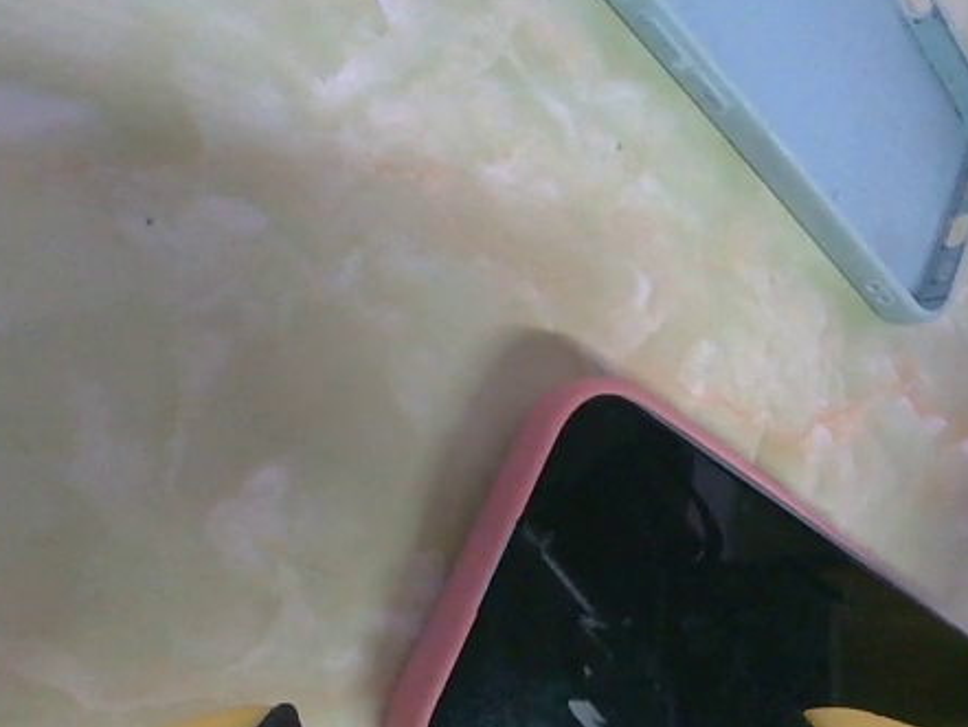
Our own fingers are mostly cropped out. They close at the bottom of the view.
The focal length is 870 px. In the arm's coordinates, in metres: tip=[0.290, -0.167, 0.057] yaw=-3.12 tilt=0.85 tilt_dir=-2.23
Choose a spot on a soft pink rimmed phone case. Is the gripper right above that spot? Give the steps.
Soft pink rimmed phone case: at (466, 574)
Going straight down, the gripper lands at: (372, 648)
Error right in the picture ≈ 0.011 m
Error up in the picture ≈ 0.011 m
Picture right, in the arm's axes = (cos(yaw), sin(yaw)) = (cos(-3.12), sin(-3.12)) = (-1.000, -0.022)
Picture up, in the arm's axes = (-sin(yaw), cos(yaw)) = (0.022, -1.000)
Move = error right × picture right + error up × picture up = 0.011 × (-1.000, -0.022) + 0.011 × (0.022, -1.000) = (-0.011, -0.011) m
Target = tip + move = (0.290, -0.167) + (-0.011, -0.011) = (0.279, -0.178) m
Length of the move = √((-0.011)² + (-0.011)²) = 0.016 m
Lined up (within 0.02 m)? 0.016 < 0.02, so yes
